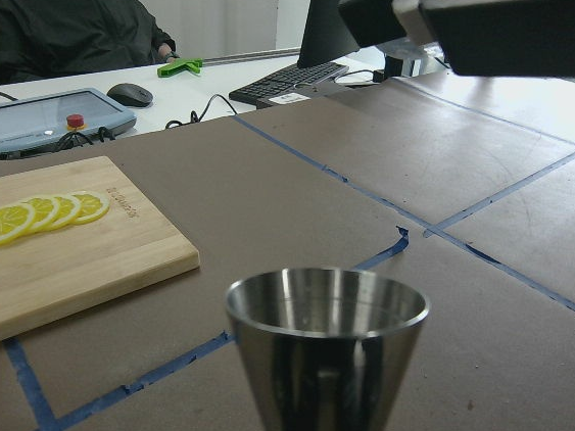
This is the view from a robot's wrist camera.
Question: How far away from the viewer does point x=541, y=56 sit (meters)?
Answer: 0.136 meters

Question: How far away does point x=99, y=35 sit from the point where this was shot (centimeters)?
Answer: 143.4 centimeters

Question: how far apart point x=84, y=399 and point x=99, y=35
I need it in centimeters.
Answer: 138.3 centimeters

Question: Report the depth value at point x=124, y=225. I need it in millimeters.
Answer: 452 millimeters

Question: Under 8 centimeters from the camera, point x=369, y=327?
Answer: no

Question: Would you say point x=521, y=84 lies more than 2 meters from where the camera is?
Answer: no

